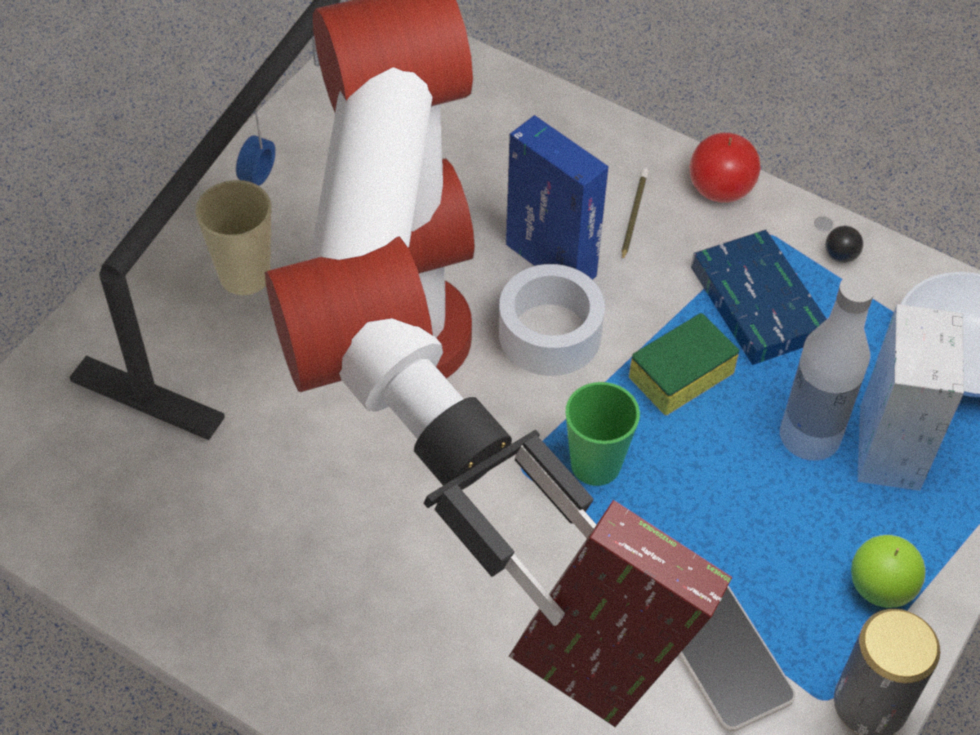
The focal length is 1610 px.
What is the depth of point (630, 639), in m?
1.138
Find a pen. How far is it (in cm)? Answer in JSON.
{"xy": [634, 212], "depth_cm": 173.3}
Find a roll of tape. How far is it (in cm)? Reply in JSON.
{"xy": [256, 160], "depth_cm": 162.0}
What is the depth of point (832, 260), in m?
1.707
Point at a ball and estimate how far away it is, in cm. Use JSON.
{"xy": [844, 244], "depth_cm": 167.5}
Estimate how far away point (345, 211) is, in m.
1.245
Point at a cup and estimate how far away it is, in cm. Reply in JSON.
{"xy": [600, 422], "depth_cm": 153.9}
